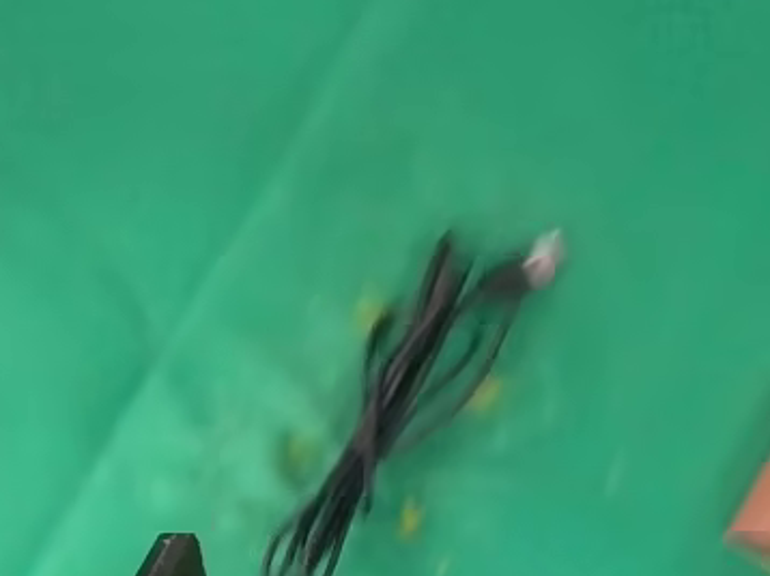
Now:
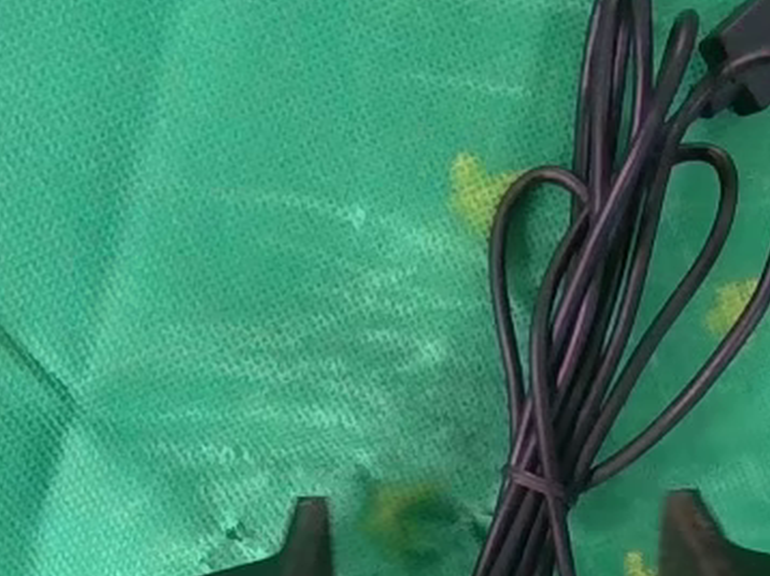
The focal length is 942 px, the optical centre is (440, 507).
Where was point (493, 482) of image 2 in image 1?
[342, 445]
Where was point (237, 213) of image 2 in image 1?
[258, 288]
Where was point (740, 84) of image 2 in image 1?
[501, 291]
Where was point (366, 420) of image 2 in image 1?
[293, 399]
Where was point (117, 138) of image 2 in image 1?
[214, 241]
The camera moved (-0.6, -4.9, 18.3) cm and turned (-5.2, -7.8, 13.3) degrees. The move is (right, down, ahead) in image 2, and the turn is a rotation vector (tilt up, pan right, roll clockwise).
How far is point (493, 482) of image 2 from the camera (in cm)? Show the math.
Same point in image 1: (342, 445)
Lens distortion: small
With the camera's turn undone = (342, 445) rotated by (5.2, 7.8, -13.3) degrees = (448, 369)
Shift in y = 369 - 482 = -113 px
Pixels from centre = 369 - 507 = -138 px
Depth = (focal length * move down - pixels from centre * move ahead) / shift = (942 * (-4.9) - (-138) * 18.3) / (-113) = (-4615.8 - (-2525.4)) / (-113) = -2090.4 / (-113) = 18.5 cm
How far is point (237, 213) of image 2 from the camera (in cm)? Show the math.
Same point in image 1: (258, 288)
Lens distortion: small
With the camera's turn undone = (258, 288) rotated by (5.2, 7.8, -13.3) degrees = (329, 236)
Shift in x = 329 - 237 = 92 px
Pixels from centre = 329 - 440 = -111 px
Depth = (focal length * move right - pixels from centre * move ahead) / shift = (942 * (-0.6) - (-111) * 18.3) / 92 = (-565.2 - (-2031.3)) / 92 = 1466.1 / 92 = 15.9 cm
